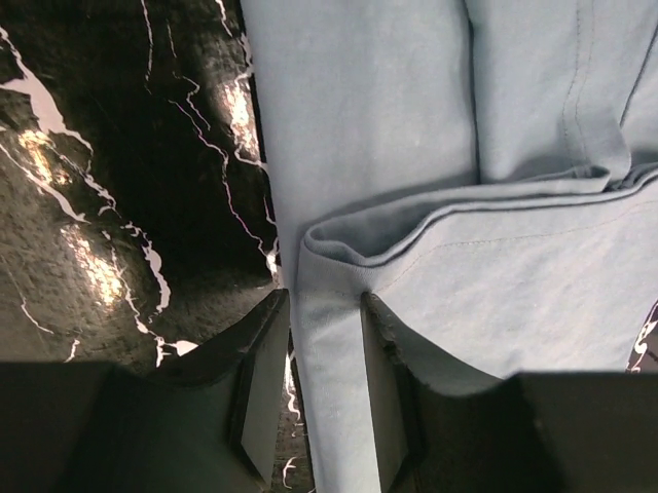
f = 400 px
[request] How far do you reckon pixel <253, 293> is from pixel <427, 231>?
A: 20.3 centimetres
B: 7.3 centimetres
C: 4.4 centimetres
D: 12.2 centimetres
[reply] B
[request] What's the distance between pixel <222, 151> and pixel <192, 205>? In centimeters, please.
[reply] 2.0 centimetres.
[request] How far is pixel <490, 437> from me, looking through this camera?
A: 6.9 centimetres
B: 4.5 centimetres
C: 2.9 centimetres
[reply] B
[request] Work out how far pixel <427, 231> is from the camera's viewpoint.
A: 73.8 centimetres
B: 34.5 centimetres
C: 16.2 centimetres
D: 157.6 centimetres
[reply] C
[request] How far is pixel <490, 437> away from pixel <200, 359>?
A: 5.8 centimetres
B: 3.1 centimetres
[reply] A
